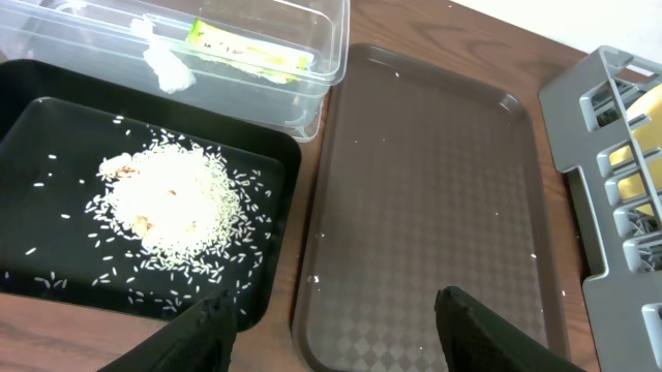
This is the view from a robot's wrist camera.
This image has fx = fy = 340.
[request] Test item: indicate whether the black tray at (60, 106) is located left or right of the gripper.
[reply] Left.
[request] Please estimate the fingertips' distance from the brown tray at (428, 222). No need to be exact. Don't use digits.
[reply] Twelve inches.
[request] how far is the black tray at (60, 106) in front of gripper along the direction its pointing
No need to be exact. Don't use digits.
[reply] Ten inches.
